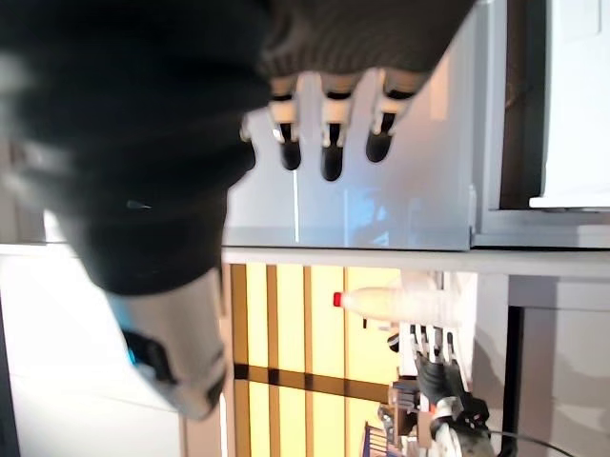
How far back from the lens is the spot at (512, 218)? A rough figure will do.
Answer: Roughly 42 centimeters from the viewpoint.
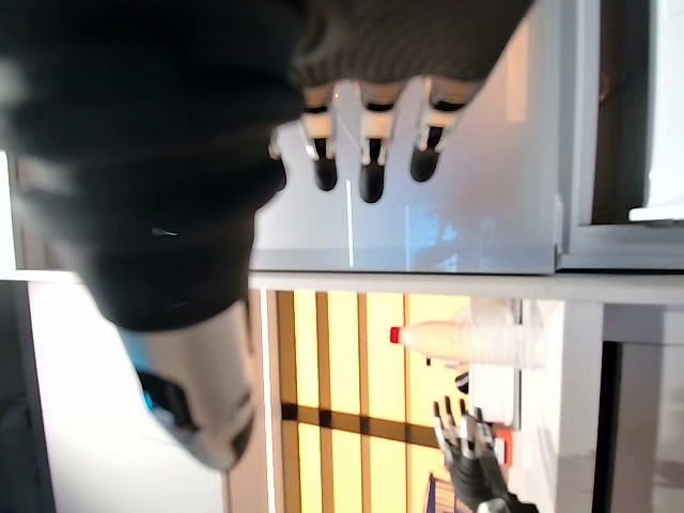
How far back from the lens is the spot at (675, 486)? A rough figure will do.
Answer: Roughly 35 centimeters from the viewpoint.
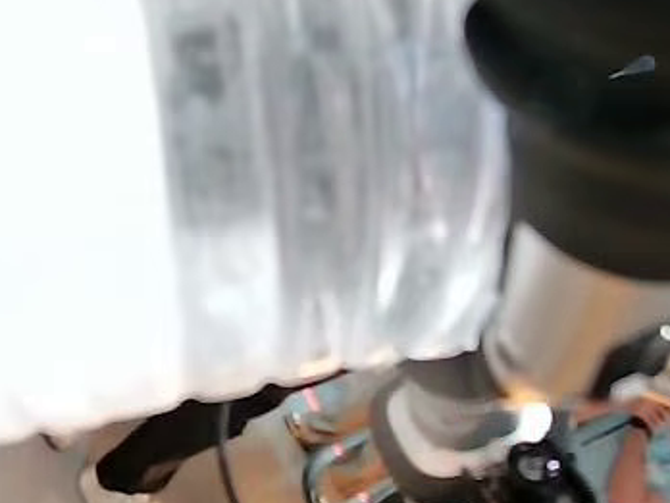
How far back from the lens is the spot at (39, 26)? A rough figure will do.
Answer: Roughly 7 centimeters from the viewpoint.
